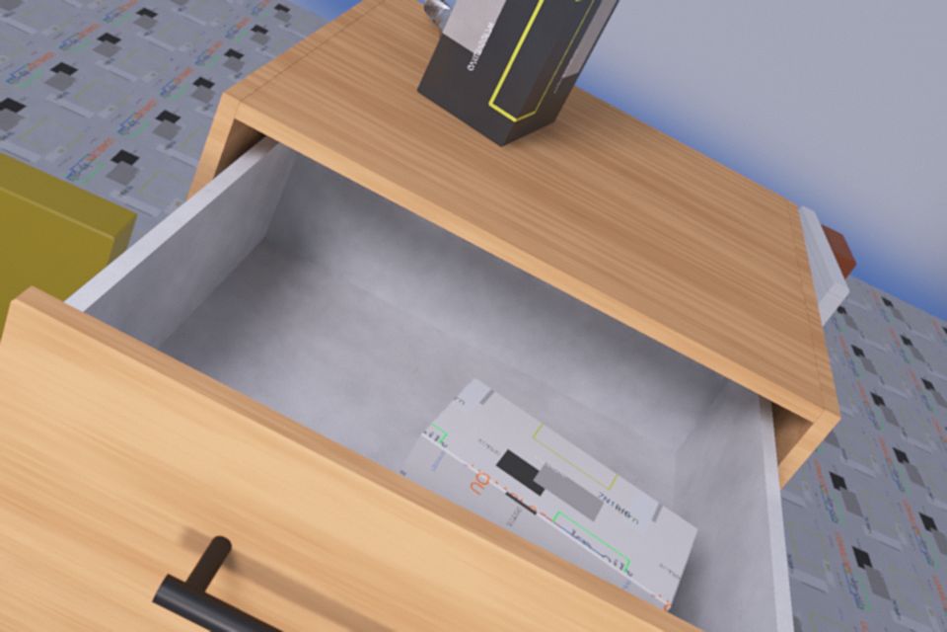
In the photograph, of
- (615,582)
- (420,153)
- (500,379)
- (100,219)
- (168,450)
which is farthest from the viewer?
(100,219)

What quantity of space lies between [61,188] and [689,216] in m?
1.58

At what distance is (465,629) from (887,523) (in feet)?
11.54

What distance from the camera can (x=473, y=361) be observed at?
0.65m

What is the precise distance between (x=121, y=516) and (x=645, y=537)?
0.758 ft

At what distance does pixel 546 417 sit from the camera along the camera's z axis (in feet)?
2.10

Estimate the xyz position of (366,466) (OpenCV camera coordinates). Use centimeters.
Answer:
(-3.7, 5.2, 35.5)

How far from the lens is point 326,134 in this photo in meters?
0.52

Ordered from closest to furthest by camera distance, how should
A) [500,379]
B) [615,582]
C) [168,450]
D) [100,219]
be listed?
[168,450] → [615,582] → [500,379] → [100,219]

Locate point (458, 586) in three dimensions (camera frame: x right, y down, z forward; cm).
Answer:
(-0.5, 9.6, 36.3)

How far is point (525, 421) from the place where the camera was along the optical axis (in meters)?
0.50

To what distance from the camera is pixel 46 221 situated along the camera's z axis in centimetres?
187.2

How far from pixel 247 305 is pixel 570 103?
286mm

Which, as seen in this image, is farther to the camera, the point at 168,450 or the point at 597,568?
the point at 597,568

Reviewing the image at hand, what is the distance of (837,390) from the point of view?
4206mm

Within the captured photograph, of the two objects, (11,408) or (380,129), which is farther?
(380,129)

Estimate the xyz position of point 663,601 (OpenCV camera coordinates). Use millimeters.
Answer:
(82, 124, 441)

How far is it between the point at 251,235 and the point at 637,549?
30.4 centimetres

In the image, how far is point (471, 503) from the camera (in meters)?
0.46

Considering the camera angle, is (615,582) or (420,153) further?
(420,153)

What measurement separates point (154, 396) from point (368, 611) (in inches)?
4.41

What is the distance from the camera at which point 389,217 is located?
636 mm

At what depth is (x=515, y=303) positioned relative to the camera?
2.119 feet
